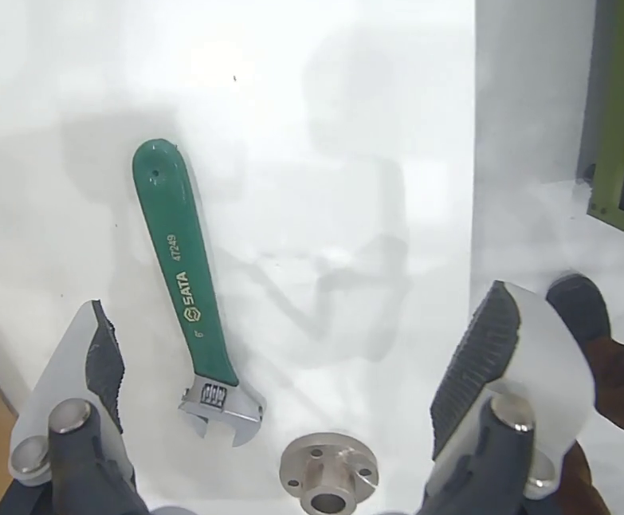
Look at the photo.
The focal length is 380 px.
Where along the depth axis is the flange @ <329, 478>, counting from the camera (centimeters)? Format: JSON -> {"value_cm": 18.9}
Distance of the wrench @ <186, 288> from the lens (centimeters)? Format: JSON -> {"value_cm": 16.0}
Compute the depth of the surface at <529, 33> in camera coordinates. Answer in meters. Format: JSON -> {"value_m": 0.662}
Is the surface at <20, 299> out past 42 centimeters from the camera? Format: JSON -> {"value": false}
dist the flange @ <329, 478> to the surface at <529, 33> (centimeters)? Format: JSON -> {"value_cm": 76.7}
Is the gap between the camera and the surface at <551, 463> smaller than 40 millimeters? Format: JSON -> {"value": false}
